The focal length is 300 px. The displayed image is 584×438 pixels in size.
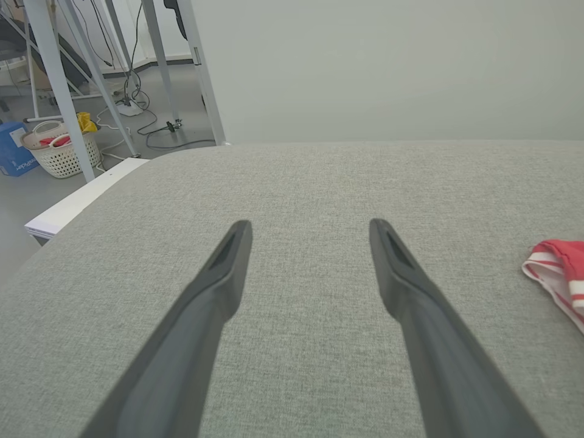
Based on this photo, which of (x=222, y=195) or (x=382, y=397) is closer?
(x=382, y=397)

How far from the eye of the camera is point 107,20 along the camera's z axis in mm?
2104

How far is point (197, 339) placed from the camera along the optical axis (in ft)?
0.22

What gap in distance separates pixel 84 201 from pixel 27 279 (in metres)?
0.56

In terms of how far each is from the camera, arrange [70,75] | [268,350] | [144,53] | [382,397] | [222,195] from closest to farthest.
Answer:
[382,397] < [268,350] < [222,195] < [70,75] < [144,53]

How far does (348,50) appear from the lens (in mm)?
538

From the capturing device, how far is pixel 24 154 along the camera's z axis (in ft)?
4.46

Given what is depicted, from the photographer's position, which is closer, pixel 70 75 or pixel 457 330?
pixel 457 330

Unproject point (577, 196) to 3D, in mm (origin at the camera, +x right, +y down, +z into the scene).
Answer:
(262, -21, 256)

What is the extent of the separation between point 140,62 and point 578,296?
3.14 m

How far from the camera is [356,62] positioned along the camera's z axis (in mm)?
549

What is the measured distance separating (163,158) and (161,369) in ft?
1.50

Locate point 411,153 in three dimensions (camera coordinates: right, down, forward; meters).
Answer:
(0.148, -0.082, 0.360)

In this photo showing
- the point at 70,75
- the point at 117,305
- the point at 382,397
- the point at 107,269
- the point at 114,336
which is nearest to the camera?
the point at 382,397

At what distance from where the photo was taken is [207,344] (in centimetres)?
7.0

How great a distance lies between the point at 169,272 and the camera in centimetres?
25.0

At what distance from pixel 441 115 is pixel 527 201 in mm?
384

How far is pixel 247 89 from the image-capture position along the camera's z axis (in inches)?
24.97

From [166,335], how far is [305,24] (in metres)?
0.60

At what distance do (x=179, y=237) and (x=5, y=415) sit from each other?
164mm

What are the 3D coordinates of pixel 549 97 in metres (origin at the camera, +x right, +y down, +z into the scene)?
(0.472, -0.222, 0.507)

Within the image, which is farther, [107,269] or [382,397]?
[107,269]

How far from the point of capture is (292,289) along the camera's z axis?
0.22 metres
